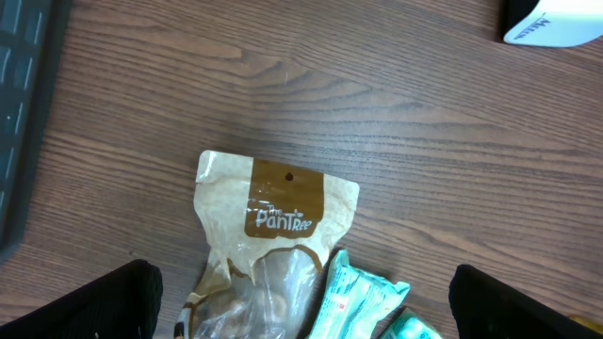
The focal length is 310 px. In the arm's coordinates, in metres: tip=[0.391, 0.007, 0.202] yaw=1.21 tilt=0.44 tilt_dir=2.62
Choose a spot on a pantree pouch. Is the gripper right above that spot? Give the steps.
Pantree pouch: pixel (275, 208)
Spot straight below the gripper: (286, 207)
Offset right in the picture ≈ -0.008 m
Offset up in the picture ≈ -0.001 m
Picture right, in the arm's axes = (cos(yaw), sin(yaw)) = (cos(1.21), sin(1.21)) = (0.353, 0.936)
Picture up, in the arm's axes = (-sin(yaw), cos(yaw)) = (-0.936, 0.353)
Move = offset right × picture right + offset up × picture up = -0.008 × (0.353, 0.936) + (-0.001) × (-0.936, 0.353) = (-0.002, -0.008) m
New position = tip + move = (0.391, 0.007) + (-0.002, -0.008) = (0.389, -0.001) m
Distance to move = √((-0.002)² + (-0.008)²) = 0.008 m
Lined up (within 0.02 m)? 0.008 < 0.02, so yes
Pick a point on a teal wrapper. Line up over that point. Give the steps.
Teal wrapper: pixel (411, 325)
Spot straight below the gripper: (286, 207)
Offset right in the picture ≈ 0.121 m
Offset up in the picture ≈ -0.118 m
Picture right, in the arm's axes = (cos(yaw), sin(yaw)) = (cos(1.21), sin(1.21)) = (0.353, 0.936)
Picture up, in the arm's axes = (-sin(yaw), cos(yaw)) = (-0.936, 0.353)
Move = offset right × picture right + offset up × picture up = 0.121 × (0.353, 0.936) + (-0.118) × (-0.936, 0.353) = (0.153, 0.072) m
New position = tip + move = (0.391, 0.007) + (0.153, 0.072) = (0.544, 0.079) m
Distance to move = √(0.153² + 0.072²) = 0.169 m
Already lined up (within 0.02 m)? 0.169 ≥ 0.02, so no
